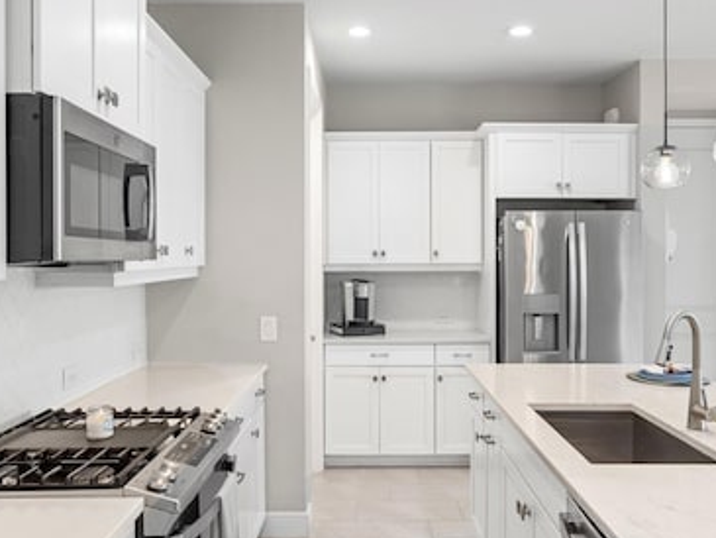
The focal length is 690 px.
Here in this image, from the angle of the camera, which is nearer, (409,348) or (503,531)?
(503,531)

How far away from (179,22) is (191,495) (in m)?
2.64

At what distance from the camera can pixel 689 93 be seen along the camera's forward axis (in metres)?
4.62

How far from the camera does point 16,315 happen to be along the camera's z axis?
2244mm

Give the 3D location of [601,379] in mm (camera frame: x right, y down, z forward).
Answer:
(1064, 484, 2979)

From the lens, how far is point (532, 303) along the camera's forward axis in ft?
14.8

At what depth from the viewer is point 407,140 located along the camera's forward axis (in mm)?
4952

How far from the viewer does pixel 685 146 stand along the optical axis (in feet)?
17.1

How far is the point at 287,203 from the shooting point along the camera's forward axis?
3529 millimetres

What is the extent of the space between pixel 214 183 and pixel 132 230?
4.74ft

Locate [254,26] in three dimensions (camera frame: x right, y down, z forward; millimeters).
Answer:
(-529, -1241, 3574)

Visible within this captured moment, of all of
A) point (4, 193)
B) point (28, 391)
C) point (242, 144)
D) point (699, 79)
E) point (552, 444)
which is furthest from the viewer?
point (699, 79)

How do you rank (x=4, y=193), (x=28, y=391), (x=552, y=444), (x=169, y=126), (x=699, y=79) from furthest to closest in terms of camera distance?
(x=699, y=79)
(x=169, y=126)
(x=28, y=391)
(x=552, y=444)
(x=4, y=193)

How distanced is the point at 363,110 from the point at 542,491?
3921 millimetres

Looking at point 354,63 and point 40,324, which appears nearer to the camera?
point 40,324

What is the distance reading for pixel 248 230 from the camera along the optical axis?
140 inches

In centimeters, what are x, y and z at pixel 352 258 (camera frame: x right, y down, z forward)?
(-4, -8, 499)

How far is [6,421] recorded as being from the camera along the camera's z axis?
7.13 feet

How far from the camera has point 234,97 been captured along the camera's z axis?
11.6 ft

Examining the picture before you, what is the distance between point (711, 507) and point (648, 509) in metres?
0.14

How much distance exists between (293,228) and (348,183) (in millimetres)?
1514

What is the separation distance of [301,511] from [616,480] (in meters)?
2.23

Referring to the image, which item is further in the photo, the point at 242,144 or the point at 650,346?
the point at 650,346
